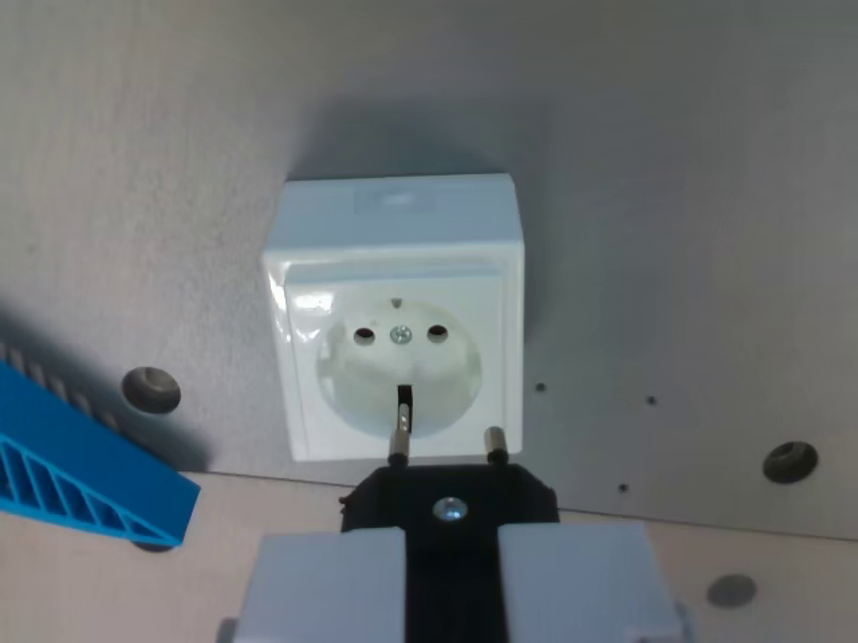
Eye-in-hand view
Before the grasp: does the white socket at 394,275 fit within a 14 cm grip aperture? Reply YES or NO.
YES.
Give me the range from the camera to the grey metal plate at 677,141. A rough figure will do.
22 cm.
